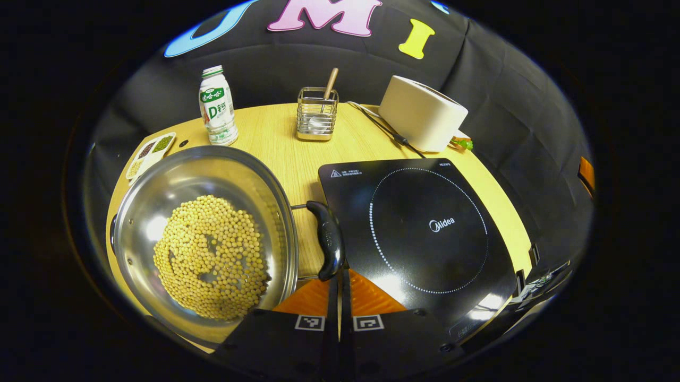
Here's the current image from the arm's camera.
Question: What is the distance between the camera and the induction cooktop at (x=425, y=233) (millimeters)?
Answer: 172 millimeters

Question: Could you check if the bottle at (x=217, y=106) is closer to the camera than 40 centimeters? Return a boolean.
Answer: true

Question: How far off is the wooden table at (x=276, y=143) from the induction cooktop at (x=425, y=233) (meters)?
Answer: 0.310 meters

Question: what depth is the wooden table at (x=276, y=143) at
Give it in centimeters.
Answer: 30.8 centimeters

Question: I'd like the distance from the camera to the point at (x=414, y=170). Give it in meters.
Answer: 0.237 meters

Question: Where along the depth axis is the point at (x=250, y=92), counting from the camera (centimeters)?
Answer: 39.1 centimeters

